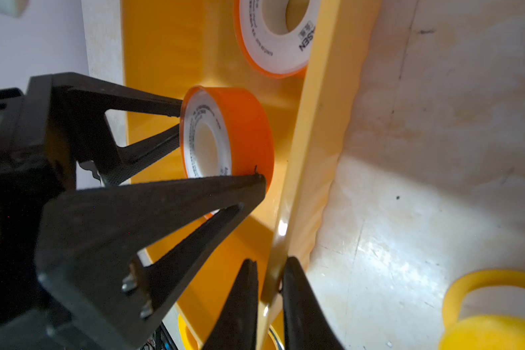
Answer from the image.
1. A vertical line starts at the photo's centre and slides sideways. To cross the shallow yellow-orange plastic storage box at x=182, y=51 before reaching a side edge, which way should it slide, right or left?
left
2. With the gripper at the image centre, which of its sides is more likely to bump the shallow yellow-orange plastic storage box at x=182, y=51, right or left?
left
